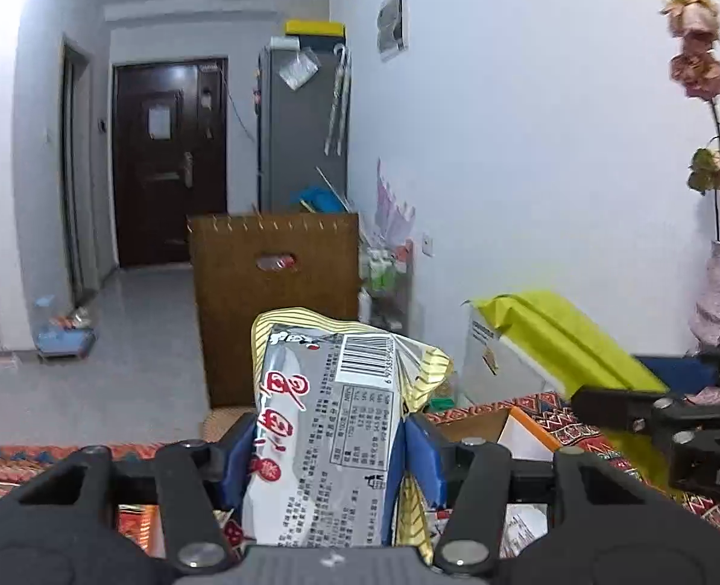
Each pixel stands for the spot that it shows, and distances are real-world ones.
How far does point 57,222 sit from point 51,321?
746 millimetres

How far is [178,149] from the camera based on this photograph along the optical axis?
4.065m

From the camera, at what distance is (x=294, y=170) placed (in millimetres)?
2781

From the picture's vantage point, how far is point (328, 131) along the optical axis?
2763 millimetres

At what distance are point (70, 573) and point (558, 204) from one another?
1189mm

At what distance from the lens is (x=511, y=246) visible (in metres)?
1.282

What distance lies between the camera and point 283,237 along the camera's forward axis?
1.030 meters

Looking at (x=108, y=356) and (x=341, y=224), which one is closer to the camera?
(x=341, y=224)

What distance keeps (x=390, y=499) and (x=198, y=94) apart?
15.204 feet

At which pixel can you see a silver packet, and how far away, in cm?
(333, 430), 14.1 cm

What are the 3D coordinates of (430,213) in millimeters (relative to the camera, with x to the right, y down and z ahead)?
(285, -316, 1777)

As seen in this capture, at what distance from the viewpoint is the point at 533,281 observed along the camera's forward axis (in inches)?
46.65

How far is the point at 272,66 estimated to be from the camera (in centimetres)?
254.4

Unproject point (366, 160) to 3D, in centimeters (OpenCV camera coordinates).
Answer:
(4.4, -74.8, 248.6)

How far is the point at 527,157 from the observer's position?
1.161 metres

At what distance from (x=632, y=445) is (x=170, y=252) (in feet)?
15.209

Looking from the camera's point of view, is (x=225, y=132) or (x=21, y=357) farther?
(x=225, y=132)

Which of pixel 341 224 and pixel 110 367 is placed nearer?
pixel 341 224
